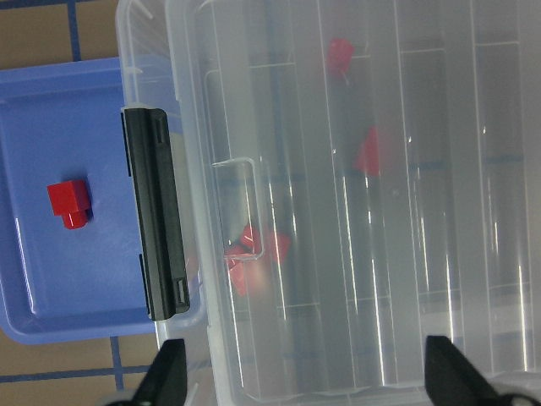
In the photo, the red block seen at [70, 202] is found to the left of the gripper.
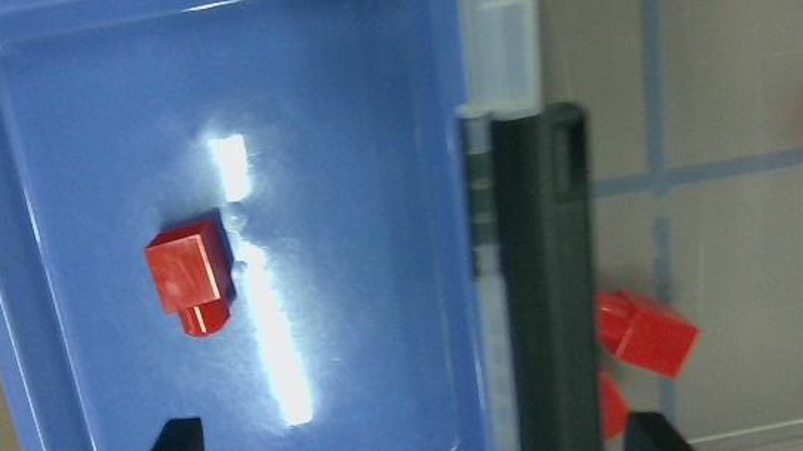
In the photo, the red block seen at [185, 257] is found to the left of the gripper.
